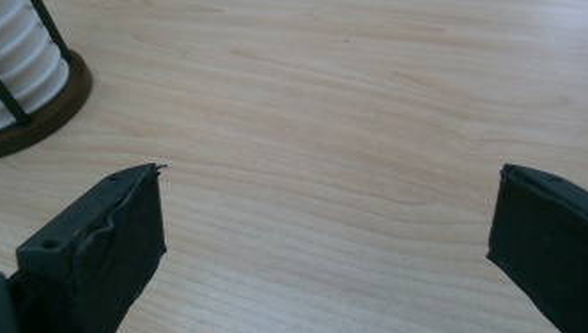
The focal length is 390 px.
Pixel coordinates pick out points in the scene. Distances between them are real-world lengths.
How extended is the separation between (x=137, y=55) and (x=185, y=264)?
185mm

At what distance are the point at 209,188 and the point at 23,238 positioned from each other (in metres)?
0.09

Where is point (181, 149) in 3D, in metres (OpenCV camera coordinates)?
(-0.063, -0.010, 0.217)

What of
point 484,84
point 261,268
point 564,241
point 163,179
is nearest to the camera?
point 564,241

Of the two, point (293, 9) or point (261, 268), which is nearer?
point (261, 268)

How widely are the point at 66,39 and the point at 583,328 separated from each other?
366 mm

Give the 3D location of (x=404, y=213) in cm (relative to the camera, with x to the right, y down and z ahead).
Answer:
(5.1, 2.1, 17.7)

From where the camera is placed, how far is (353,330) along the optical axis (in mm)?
147

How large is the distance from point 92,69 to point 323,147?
188 millimetres

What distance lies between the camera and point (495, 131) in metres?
0.20

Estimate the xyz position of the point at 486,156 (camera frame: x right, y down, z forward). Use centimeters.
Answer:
(9.6, -0.5, 19.3)

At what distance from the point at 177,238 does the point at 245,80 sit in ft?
0.39

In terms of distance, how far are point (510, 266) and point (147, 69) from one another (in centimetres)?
25.7

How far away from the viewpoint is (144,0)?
1.126 ft

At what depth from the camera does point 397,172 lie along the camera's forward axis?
0.19 meters

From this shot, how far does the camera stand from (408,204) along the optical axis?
180 mm

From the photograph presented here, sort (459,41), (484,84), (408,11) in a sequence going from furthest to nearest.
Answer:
(408,11) > (459,41) > (484,84)

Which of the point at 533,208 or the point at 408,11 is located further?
the point at 408,11

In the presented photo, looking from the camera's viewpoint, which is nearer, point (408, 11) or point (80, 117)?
point (80, 117)

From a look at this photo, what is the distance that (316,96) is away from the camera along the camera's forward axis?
235 millimetres

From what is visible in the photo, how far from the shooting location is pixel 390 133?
210 mm

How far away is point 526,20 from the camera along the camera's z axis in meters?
0.27

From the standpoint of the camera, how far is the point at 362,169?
0.20m
